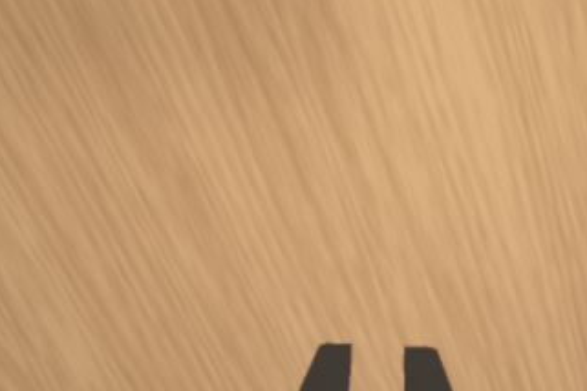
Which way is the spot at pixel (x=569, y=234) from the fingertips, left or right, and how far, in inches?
That's 3.4 in to the right.

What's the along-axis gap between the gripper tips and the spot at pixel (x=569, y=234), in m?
Looks like 0.149 m.

